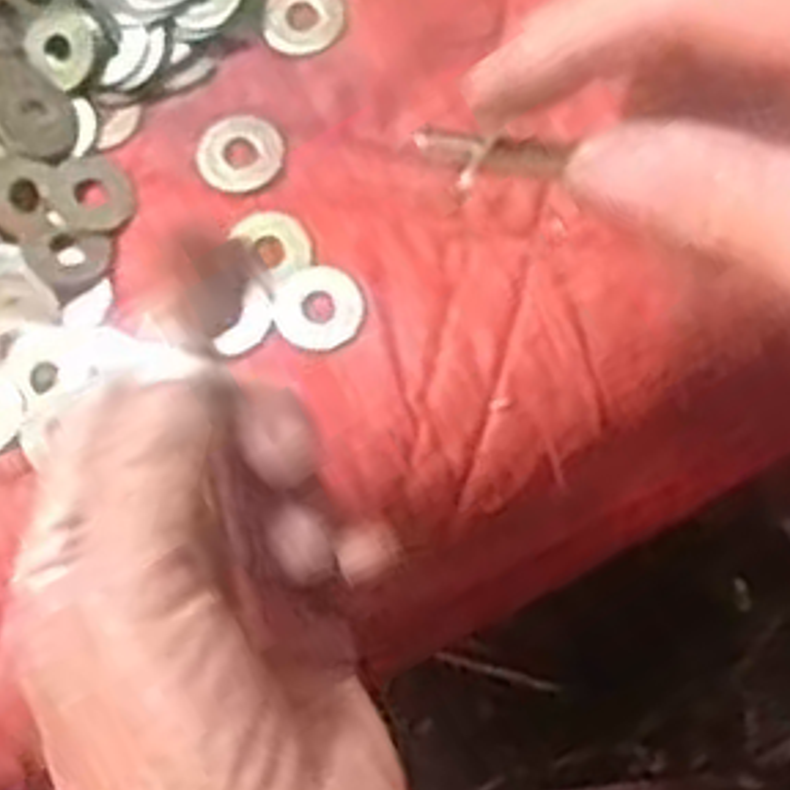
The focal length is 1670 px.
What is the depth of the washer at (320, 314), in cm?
41.5
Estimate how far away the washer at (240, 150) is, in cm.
42.9
